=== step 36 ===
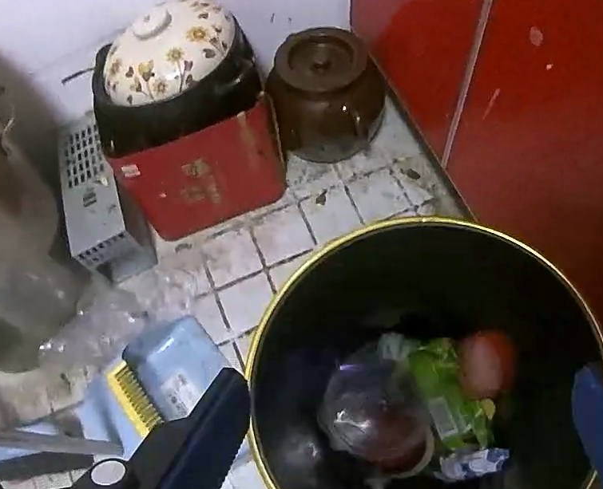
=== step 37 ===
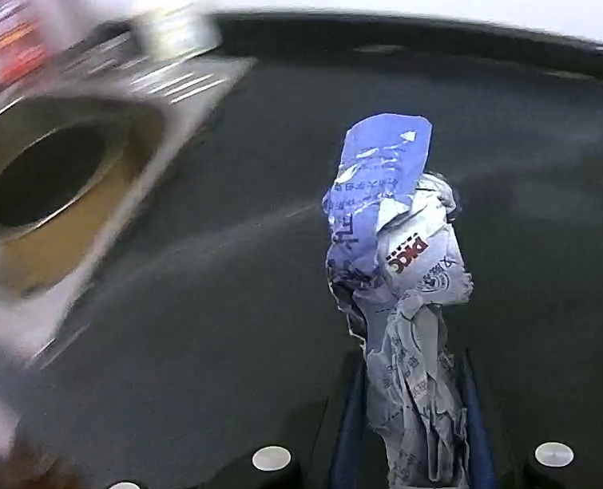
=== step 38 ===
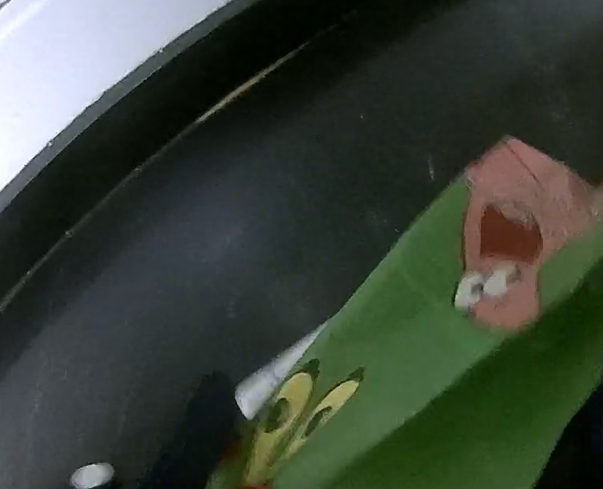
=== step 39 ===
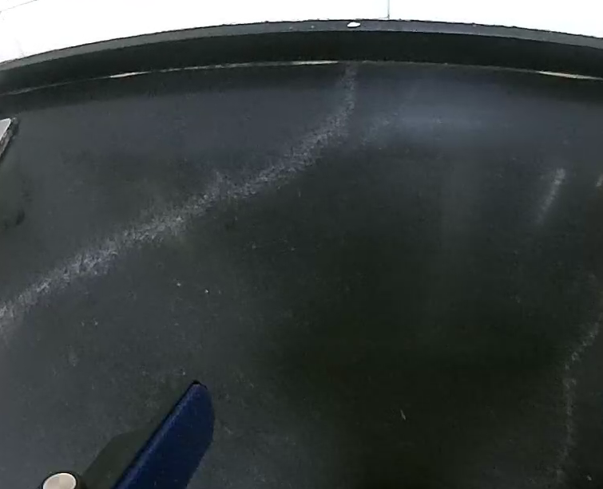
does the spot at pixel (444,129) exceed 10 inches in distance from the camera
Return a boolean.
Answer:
True
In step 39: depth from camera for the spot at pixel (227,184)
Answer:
16.1 inches.
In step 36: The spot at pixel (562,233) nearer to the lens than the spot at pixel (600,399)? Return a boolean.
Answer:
False
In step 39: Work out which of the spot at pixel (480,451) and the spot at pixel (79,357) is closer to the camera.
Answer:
The spot at pixel (480,451).
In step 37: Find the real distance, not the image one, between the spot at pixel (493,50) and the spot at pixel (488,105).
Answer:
3.4 inches.
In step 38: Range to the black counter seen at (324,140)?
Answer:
8.4 inches.
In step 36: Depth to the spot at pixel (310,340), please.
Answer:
16.0 inches.
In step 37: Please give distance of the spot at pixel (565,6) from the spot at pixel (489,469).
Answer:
19.6 inches.
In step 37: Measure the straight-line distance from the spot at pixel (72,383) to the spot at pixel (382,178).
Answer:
13.1 inches.
